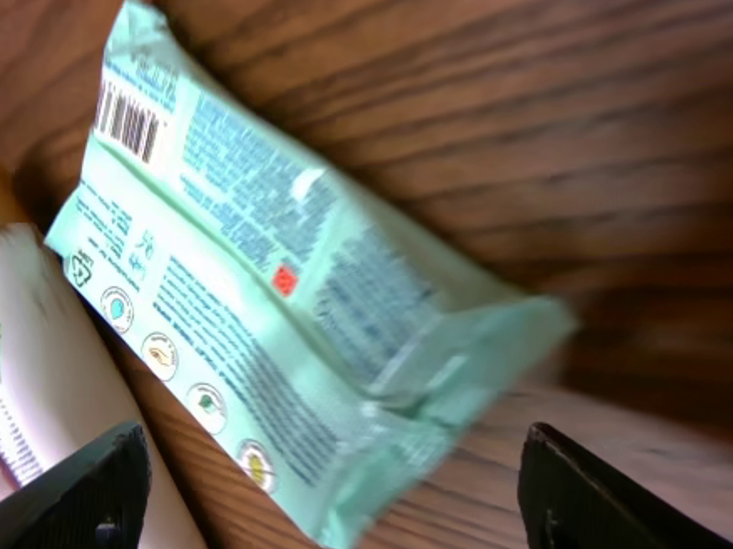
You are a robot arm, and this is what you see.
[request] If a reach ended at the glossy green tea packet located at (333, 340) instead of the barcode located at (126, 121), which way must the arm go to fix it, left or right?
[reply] left
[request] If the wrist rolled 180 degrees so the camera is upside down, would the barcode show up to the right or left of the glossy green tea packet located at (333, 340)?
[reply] right
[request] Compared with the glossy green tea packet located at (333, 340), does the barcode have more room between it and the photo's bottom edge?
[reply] yes
